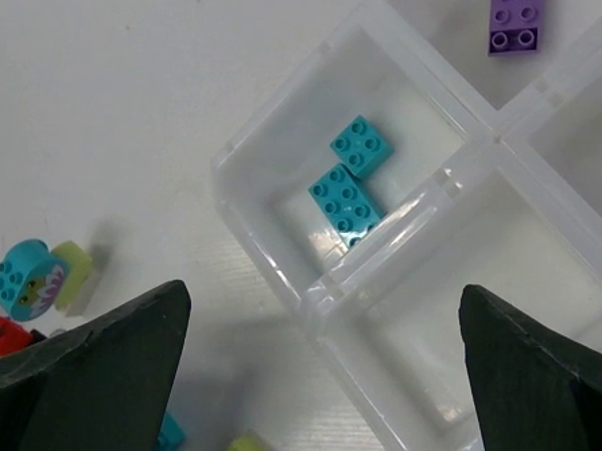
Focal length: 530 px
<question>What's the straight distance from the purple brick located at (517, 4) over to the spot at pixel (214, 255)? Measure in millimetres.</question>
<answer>289</answer>
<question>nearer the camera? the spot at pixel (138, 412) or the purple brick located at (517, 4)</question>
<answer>spot at pixel (138, 412)</answer>
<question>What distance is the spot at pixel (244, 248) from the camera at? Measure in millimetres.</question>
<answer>390</answer>
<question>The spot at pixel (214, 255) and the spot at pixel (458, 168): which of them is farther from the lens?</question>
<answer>spot at pixel (214, 255)</answer>
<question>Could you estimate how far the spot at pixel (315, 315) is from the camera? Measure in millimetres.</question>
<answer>315</answer>
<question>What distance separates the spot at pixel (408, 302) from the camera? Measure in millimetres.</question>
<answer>363</answer>
